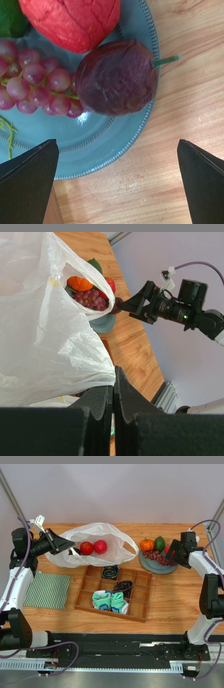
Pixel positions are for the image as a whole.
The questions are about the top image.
distance between the round teal plate at pixel x=39, y=128 and the wrinkled dark purple fruit at pixel x=117, y=76 (m): 0.12
the round teal plate at pixel x=39, y=128 depth estimate (m): 0.23
the wrinkled dark purple fruit at pixel x=117, y=76 grasp width (m): 0.06
measured depth of the wrinkled dark purple fruit at pixel x=117, y=76 (m): 0.14
